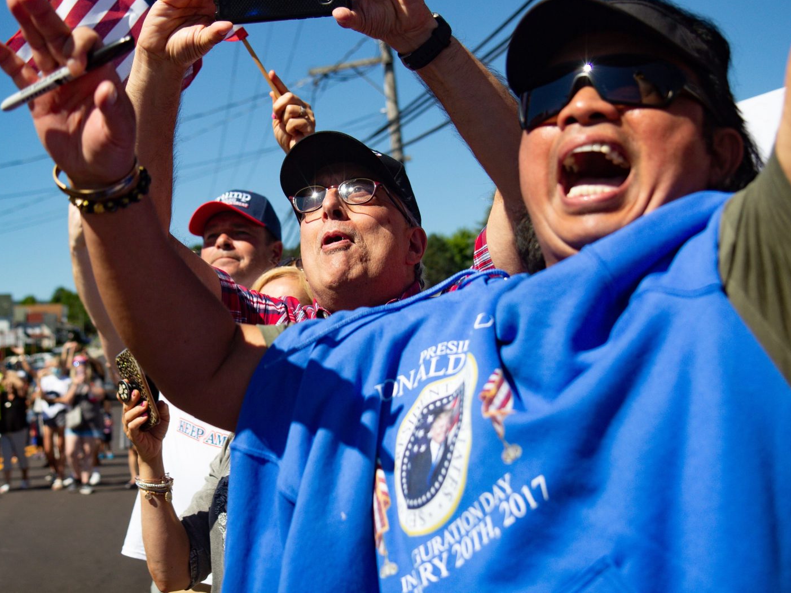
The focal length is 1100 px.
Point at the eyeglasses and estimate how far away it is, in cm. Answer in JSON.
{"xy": [607, 85], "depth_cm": 100.2}
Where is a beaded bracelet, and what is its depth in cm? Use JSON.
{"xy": [109, 191], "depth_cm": 96.7}
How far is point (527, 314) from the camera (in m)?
0.929
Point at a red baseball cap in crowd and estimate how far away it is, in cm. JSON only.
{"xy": [239, 207], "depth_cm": 223.0}
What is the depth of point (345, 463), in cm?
98.2
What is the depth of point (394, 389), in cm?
100.8
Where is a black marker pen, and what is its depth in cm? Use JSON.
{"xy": [67, 75], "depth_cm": 93.5}
